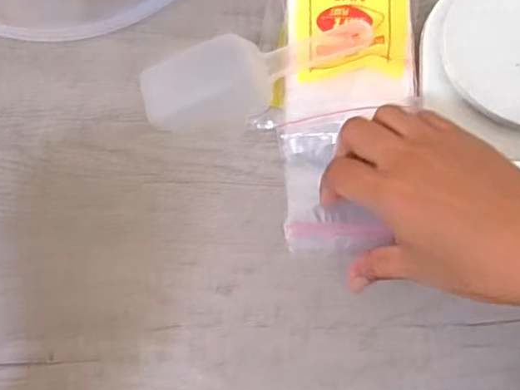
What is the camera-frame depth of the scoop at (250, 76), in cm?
41.6
